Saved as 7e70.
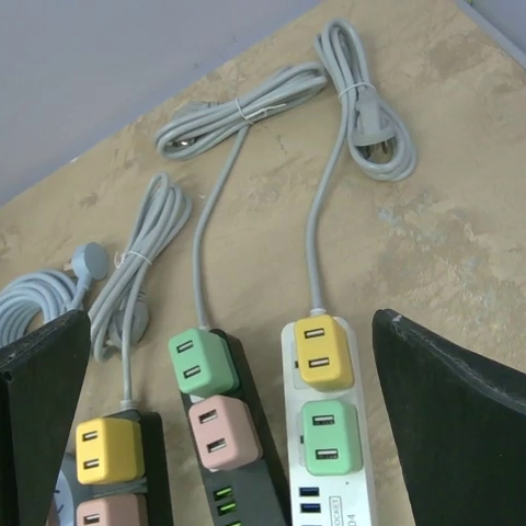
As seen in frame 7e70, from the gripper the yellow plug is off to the left.
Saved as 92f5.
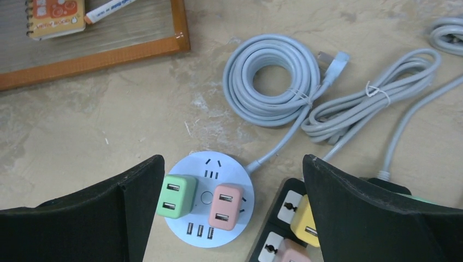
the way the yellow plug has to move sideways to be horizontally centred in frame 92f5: left.
